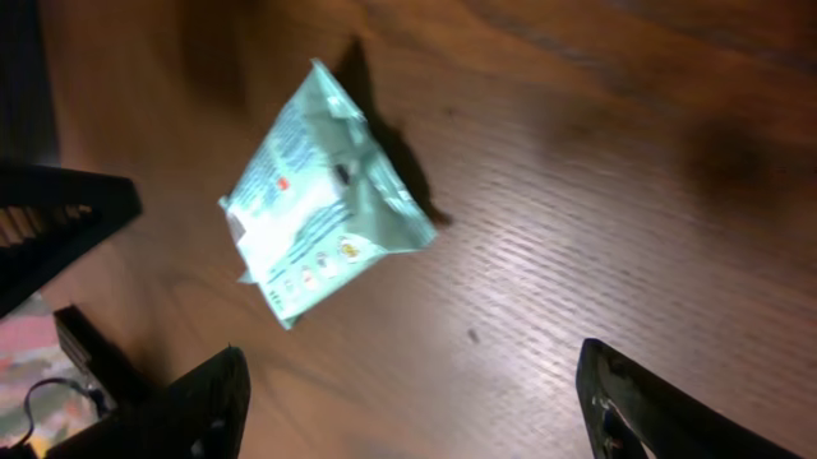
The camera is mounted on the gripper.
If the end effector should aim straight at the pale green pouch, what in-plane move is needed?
left 33 millimeters / up 6 millimeters

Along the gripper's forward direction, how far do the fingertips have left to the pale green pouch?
approximately 82 millimeters

